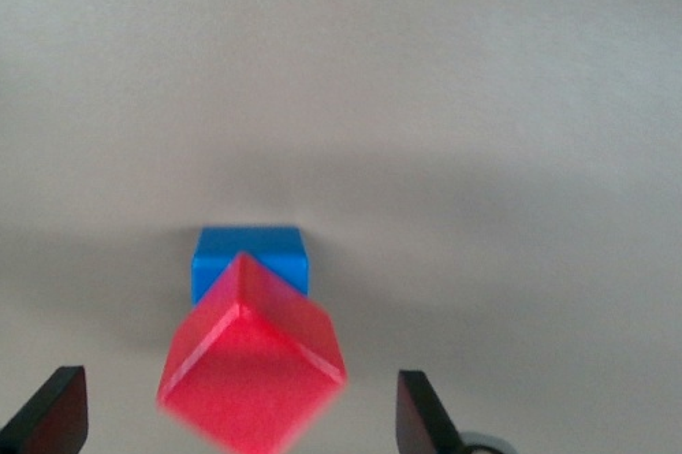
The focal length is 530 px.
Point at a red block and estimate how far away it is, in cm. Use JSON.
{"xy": [253, 378], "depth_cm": 18.1}
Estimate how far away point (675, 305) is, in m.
0.292
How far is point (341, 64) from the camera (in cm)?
25.2
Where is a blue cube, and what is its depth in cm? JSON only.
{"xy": [249, 238], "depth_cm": 25.1}
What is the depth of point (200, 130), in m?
0.255
